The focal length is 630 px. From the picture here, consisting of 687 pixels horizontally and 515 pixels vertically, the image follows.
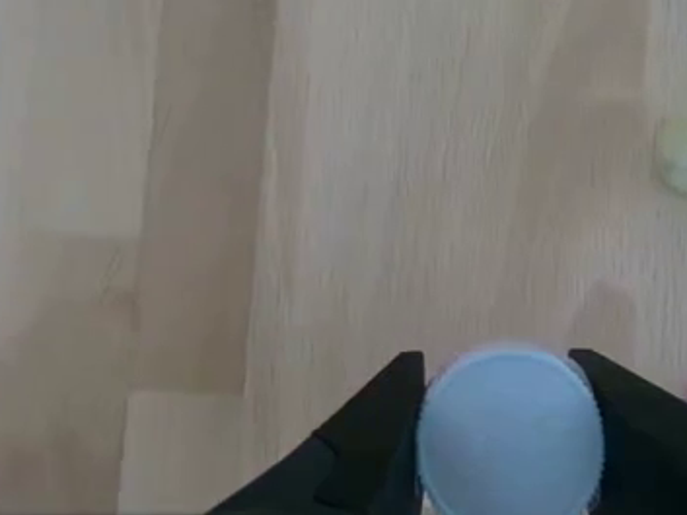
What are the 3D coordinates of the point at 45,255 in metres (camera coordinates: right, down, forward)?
(-0.092, 0.000, 0.211)

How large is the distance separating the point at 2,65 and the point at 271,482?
0.650 ft

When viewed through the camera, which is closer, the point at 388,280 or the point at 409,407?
the point at 409,407

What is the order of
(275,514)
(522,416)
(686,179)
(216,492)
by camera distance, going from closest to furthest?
(275,514), (522,416), (686,179), (216,492)

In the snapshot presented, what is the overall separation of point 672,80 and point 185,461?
188 mm

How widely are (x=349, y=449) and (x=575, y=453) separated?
3.2cm

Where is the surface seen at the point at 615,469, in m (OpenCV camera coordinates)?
(0.036, 0.028, 0.078)

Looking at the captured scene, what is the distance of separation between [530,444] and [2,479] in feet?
0.605

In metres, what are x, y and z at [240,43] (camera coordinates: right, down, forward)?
(-0.033, -0.070, 0.215)

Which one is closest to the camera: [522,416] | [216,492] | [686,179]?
[522,416]

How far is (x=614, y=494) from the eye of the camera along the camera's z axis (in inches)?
3.12

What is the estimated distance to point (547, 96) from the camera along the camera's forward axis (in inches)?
6.62

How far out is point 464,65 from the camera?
0.169 metres

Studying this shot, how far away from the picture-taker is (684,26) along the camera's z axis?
170 mm

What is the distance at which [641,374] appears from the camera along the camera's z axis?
0.533ft

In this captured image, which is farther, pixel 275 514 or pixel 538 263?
pixel 538 263

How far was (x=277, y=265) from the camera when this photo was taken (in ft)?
0.542

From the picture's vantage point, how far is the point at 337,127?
0.168 m

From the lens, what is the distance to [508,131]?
16.7 cm

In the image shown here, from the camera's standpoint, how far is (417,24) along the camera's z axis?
0.170 metres

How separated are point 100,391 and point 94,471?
2.5 centimetres

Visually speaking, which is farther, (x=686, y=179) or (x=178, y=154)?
(x=178, y=154)

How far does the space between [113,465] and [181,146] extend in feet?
0.338
